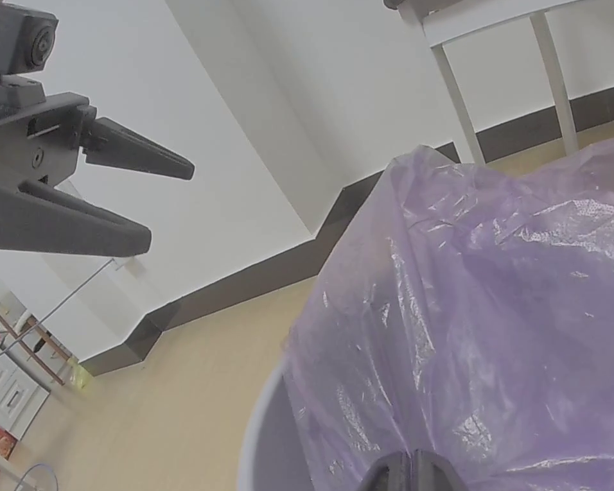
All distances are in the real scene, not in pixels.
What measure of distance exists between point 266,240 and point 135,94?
46.8 centimetres

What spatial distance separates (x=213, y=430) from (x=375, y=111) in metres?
0.84

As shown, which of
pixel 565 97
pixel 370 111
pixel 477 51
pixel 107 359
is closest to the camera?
pixel 565 97

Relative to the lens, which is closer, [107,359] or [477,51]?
[477,51]

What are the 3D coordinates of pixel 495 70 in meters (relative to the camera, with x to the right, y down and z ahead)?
(0.441, -0.456, 0.696)

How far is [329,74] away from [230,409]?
32.43 inches

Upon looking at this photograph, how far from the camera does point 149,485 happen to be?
579 millimetres

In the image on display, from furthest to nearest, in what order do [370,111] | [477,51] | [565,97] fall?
1. [370,111]
2. [477,51]
3. [565,97]

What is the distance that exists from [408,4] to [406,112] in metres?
0.51

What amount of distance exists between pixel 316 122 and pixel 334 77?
13.1 cm

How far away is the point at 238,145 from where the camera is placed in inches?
28.79

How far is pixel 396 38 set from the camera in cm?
74.2

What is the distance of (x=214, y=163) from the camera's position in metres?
0.77

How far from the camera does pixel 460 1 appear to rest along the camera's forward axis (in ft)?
0.98

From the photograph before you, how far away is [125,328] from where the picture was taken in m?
1.15

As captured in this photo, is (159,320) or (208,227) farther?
(159,320)

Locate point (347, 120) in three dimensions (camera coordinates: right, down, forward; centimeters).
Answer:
(10.0, -34.2, 88.8)

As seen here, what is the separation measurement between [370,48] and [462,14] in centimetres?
52.5

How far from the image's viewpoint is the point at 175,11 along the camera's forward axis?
0.63 metres

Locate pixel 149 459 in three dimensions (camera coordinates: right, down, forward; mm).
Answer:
(-379, 454, 651)

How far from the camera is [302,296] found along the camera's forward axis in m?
0.82

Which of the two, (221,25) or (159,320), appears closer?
(221,25)

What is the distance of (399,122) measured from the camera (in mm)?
848
